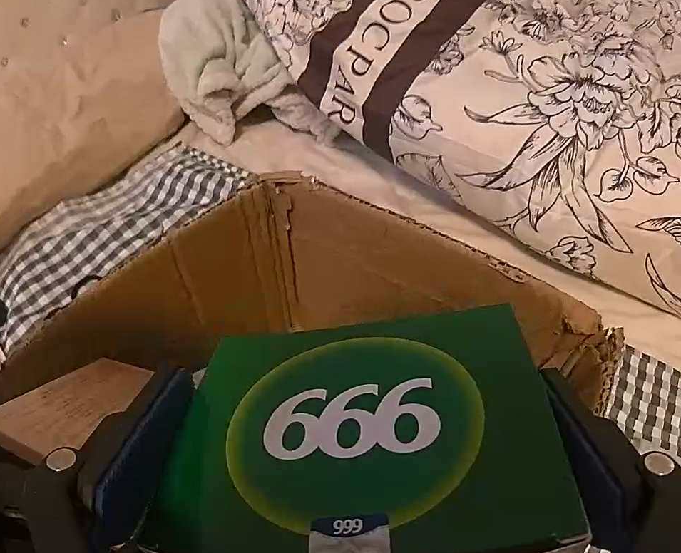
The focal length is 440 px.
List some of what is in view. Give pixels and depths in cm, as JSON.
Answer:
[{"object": "green box", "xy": [361, 432], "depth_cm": 9.5}]

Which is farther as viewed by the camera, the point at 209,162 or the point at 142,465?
the point at 209,162

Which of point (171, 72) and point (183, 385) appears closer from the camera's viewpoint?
point (183, 385)

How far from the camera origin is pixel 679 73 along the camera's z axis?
0.35 m

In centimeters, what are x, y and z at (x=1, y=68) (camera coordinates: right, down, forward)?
(-90.8, -52.3, 80.7)

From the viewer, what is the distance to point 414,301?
26.2 centimetres

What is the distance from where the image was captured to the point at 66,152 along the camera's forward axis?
1.484ft

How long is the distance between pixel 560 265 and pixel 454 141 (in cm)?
17.5

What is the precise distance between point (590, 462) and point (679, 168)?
1.286 ft

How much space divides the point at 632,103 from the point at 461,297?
30.7 cm

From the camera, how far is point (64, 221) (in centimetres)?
43.8

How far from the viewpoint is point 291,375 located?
11.3cm

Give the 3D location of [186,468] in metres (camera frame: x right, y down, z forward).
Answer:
(-0.037, 0.046, 0.093)

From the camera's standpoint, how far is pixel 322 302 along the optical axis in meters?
0.33

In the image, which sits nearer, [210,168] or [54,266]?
[54,266]

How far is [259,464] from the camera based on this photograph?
9.2 centimetres

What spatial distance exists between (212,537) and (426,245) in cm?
18.5

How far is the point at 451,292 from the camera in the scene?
0.785 feet
